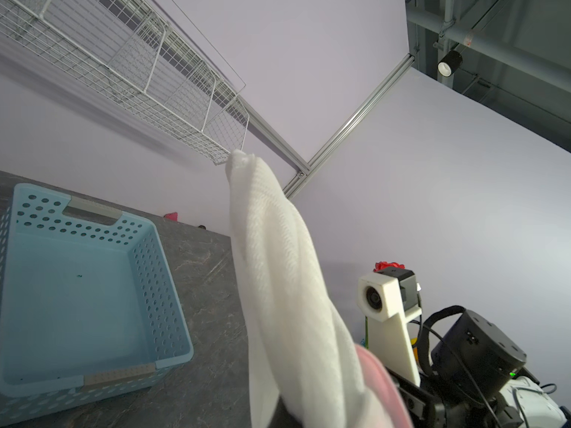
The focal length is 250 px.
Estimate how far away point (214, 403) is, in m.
0.449
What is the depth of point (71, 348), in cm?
34.5
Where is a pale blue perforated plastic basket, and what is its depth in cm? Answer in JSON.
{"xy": [82, 333], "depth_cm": 36.7}
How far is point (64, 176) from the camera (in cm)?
52.4
